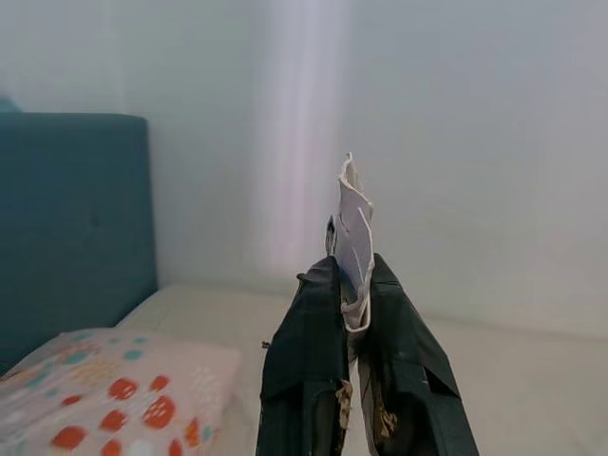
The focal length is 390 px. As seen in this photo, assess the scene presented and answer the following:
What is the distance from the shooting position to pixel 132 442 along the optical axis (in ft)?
1.429

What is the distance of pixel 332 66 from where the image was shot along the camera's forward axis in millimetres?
863

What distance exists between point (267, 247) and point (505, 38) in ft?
2.343

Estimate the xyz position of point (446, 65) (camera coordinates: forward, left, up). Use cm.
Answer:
(83.0, -31.0, 34.1)

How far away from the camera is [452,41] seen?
0.819 m

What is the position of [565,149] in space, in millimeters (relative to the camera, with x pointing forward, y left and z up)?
(830, -568, 159)

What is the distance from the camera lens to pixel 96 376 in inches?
19.99

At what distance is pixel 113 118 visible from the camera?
2.728 feet

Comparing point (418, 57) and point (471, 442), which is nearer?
point (471, 442)

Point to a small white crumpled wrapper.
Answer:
(354,249)

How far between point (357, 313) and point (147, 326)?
874mm

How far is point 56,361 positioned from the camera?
536 mm

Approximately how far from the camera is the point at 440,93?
84.3cm

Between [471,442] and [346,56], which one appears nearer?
[471,442]

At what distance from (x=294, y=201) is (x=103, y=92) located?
540mm

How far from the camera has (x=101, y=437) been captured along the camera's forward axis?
426 millimetres

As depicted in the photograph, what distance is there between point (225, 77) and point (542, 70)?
0.692 meters
